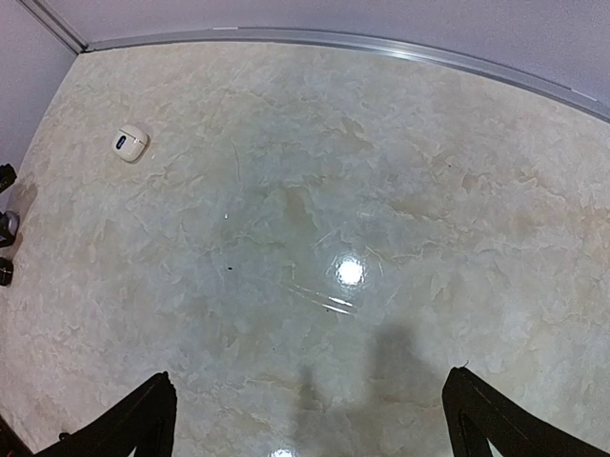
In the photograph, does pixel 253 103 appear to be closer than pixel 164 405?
No

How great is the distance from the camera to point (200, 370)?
0.965 ft

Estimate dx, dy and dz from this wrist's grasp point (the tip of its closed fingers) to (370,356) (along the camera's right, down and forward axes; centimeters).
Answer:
(5.6, 6.2, 17.7)

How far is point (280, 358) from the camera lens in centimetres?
28.4

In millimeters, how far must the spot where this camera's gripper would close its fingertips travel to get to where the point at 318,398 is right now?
204

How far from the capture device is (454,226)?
0.932ft

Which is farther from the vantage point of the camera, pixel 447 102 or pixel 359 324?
pixel 447 102

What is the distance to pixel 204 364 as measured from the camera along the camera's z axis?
295 millimetres

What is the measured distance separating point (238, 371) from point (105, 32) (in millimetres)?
639

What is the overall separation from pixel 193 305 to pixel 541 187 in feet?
1.252

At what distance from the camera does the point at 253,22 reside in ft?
1.305

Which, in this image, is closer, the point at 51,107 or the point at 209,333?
the point at 209,333

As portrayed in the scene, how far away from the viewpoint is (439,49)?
340 millimetres

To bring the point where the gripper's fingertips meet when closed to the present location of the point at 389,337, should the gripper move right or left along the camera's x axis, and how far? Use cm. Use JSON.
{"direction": "right", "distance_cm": 7.3}

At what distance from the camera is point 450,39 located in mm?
324

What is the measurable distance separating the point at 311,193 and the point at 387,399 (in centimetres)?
20.8

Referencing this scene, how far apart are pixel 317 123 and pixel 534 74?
0.291m

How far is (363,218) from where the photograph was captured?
30.2 cm

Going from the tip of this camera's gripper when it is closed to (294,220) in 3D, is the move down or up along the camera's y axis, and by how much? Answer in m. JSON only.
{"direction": "up", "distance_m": 0.059}

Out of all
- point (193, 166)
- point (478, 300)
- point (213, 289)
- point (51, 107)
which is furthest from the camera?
point (51, 107)

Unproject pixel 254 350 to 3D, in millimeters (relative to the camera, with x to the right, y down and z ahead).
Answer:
(-49, 117, 290)

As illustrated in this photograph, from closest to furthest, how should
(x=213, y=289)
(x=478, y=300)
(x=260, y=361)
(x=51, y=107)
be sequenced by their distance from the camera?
(x=478, y=300) → (x=260, y=361) → (x=213, y=289) → (x=51, y=107)

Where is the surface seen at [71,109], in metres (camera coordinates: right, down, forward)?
(-0.415, -0.209, 0.443)

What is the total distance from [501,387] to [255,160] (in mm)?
337

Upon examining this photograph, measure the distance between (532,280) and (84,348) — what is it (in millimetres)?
513

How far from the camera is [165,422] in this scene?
0.272 ft

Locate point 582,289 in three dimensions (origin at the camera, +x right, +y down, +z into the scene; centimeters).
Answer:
(27.9, 6.3, 24.1)
